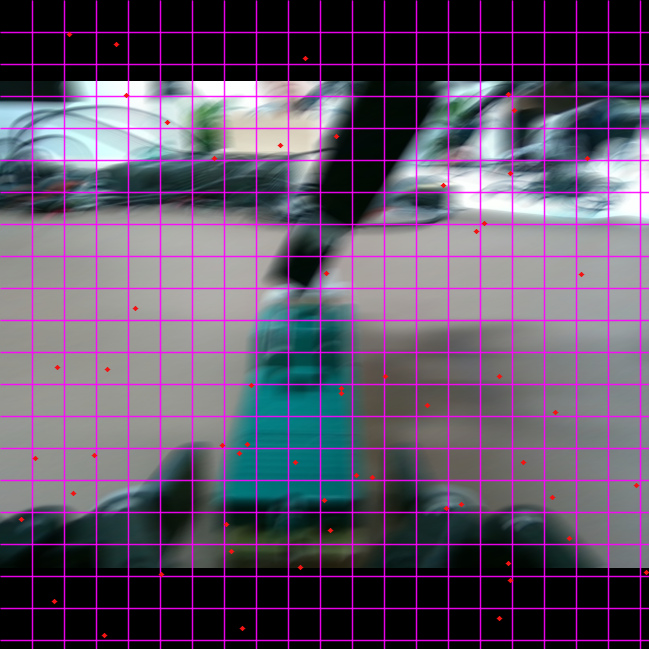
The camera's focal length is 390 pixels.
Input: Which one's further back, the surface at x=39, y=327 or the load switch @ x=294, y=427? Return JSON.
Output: {"estimate": "surface at x=39, y=327"}
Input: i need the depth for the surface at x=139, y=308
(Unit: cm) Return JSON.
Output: {"estimate_cm": 30.2}
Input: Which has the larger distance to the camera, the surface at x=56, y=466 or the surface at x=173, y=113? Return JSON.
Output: {"estimate": "surface at x=173, y=113"}
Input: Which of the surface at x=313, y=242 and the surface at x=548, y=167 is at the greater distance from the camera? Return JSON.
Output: {"estimate": "surface at x=548, y=167"}
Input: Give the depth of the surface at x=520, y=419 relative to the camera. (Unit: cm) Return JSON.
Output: {"estimate_cm": 19.5}
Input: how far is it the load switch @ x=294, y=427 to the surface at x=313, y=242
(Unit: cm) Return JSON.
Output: {"estimate_cm": 8.9}
